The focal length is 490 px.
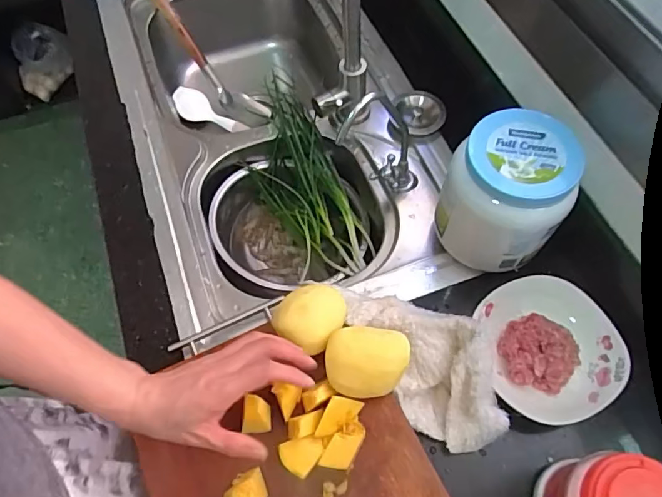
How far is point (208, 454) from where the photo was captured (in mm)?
503

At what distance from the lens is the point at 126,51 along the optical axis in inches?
33.97

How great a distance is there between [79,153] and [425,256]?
147.1cm

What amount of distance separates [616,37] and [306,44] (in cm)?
65.9

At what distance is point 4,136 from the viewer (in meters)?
1.644

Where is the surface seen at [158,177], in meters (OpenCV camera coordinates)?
(-0.249, -0.103, 0.706)

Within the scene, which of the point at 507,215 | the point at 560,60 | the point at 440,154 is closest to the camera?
the point at 507,215

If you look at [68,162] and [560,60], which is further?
[68,162]

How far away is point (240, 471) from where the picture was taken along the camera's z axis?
1.645ft

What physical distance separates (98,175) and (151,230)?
12.6 cm

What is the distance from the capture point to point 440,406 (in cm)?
54.9

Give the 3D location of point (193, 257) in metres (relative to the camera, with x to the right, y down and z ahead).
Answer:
(-0.188, 0.012, 0.666)

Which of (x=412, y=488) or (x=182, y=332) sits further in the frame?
(x=182, y=332)

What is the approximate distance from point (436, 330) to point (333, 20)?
63.5 centimetres

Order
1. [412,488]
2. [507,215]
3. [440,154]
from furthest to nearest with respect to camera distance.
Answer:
[440,154] > [507,215] > [412,488]

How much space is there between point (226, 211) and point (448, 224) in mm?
405

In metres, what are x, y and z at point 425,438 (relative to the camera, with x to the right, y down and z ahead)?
(0.104, 0.209, 0.537)

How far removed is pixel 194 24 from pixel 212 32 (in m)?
0.038

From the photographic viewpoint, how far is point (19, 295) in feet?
1.281

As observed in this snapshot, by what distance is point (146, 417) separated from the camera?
0.420 metres

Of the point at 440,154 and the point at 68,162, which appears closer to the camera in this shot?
the point at 440,154

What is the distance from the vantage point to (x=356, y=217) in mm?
789

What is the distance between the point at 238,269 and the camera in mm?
700
